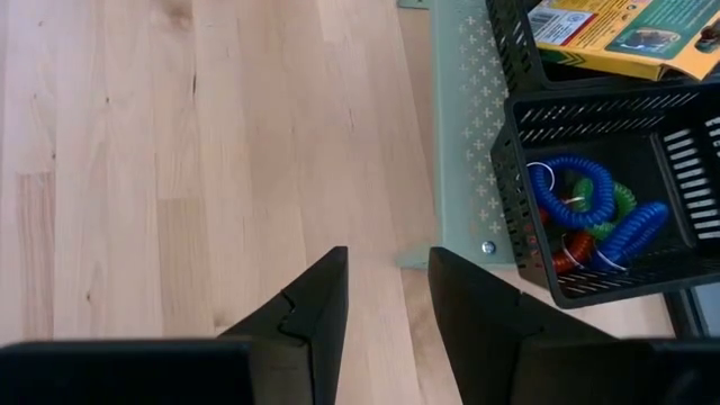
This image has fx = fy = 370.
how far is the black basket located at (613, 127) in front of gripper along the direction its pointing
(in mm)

Approximately 152 millimetres.

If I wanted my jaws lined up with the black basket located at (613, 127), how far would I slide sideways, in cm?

Estimate: 16.2 centimetres to the right.

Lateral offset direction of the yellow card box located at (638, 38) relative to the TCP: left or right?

Right, I think.

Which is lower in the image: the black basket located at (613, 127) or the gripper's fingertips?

The gripper's fingertips are lower in the image.

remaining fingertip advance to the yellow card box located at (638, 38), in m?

Looks like 0.132 metres.

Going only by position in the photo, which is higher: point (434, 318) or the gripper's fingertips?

In the photo, the gripper's fingertips appear higher than point (434, 318).

